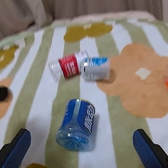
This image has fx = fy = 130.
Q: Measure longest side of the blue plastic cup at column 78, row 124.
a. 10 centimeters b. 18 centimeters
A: a. 10 centimeters
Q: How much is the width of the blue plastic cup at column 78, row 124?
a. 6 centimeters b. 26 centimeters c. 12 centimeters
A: a. 6 centimeters
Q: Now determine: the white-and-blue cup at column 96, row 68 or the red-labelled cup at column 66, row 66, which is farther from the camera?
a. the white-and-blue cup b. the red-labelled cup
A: b. the red-labelled cup
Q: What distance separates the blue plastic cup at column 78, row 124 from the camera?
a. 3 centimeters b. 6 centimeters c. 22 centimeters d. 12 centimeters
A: c. 22 centimeters
